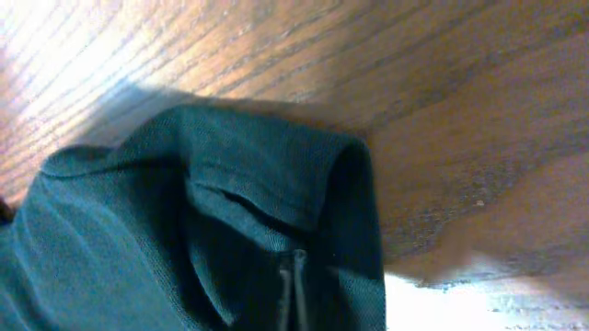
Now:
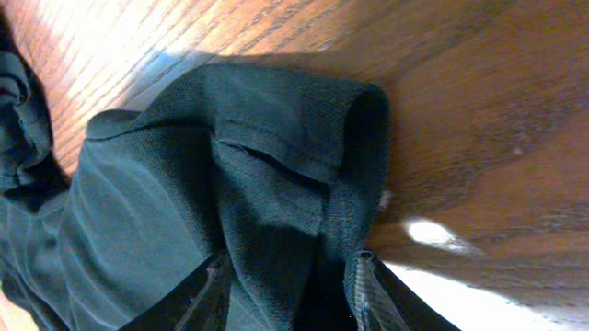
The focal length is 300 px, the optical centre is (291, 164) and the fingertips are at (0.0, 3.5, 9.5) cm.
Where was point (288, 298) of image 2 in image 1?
out of view
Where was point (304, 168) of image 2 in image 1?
[282, 214]
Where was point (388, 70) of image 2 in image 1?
[365, 123]
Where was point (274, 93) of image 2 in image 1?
[254, 137]
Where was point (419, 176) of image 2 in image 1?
[392, 223]
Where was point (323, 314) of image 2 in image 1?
out of view
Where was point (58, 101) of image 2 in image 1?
[4, 125]
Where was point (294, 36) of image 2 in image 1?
[275, 83]
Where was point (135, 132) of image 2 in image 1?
[103, 173]
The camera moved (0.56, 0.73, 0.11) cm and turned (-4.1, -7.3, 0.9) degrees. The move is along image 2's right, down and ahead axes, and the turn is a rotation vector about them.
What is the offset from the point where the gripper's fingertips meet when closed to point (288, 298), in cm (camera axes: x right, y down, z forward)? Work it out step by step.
Match in image 1: out of view, so can't triangulate
Depth by eye ≈ 9.8 cm
Right of the camera = (x − centre x) × depth ÷ focal length = (288 − 291) × 9.8 ÷ 300 = -0.1 cm
Down from the camera = (y − centre y) × depth ÷ focal length = (298 − 164) × 9.8 ÷ 300 = 4.4 cm
Offset = (right, down, depth) − fingertips = (-0.1, 4.4, 9.8) − (0.0, 3.5, 9.5) = (-0.1, 0.9, 0.3) cm
Would closing now pinch that exact spot? yes
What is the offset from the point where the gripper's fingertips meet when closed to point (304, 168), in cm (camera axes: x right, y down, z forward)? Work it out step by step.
Match in image 1: (282, 214)
Lens distortion: small
With the camera's turn undone = (282, 214) rotated by (4.1, 7.3, -0.9) degrees = (321, 192)
Parallax in y = 192 − 168 = 24 px
Pixels from centre = 192 − 164 = 28 px
Depth = (focal length × move down − pixels from centre × move ahead) ÷ parallax = (300 × 0.73 − 28 × 0.11) ÷ 24 = (219 − 3.08) ÷ 24 = 215.92 ÷ 24 = 9.0 cm
Right of the camera = (x − centre x) × depth ÷ focal length = (304 − 291) × 9.0 ÷ 300 = 0.4 cm
Down from the camera = (y − centre y) × depth ÷ focal length = (168 − 164) × 9.0 ÷ 300 = 0.1 cm
Offset = (right, down, depth) − fingertips = (0.4, 0.1, 9.0) − (0.0, 3.5, 9.5) = (0.4, -3.4, -0.5) cm
Would closing now pinch that exact spot? no
